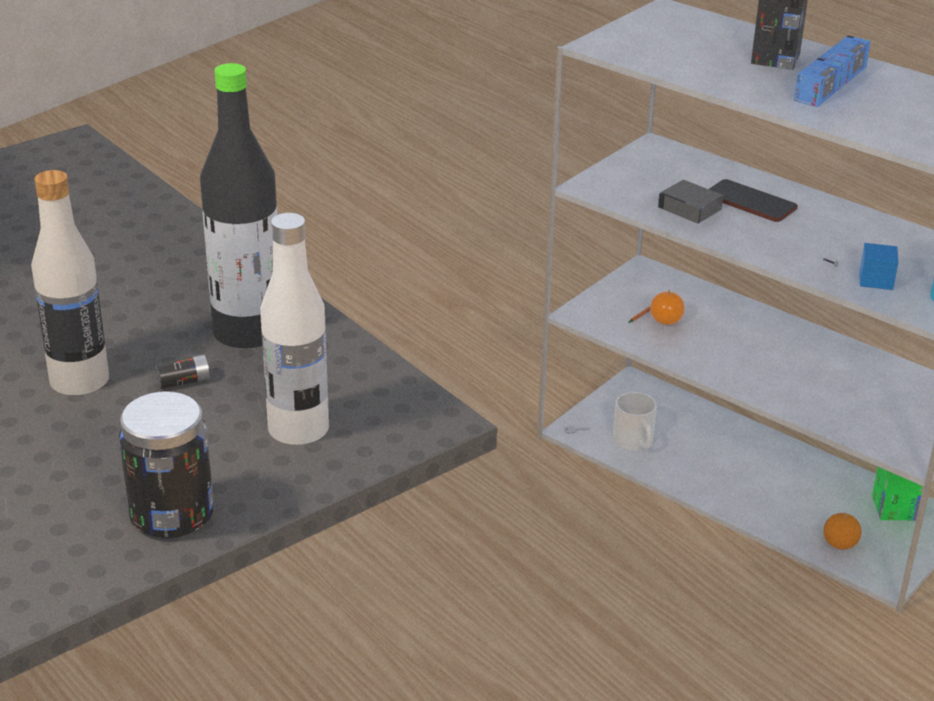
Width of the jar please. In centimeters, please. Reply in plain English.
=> Somewhere near 8 cm.
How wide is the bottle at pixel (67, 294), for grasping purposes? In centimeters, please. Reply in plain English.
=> I'd estimate 6 cm.
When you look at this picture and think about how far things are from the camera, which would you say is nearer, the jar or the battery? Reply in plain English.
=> I'd say the jar.
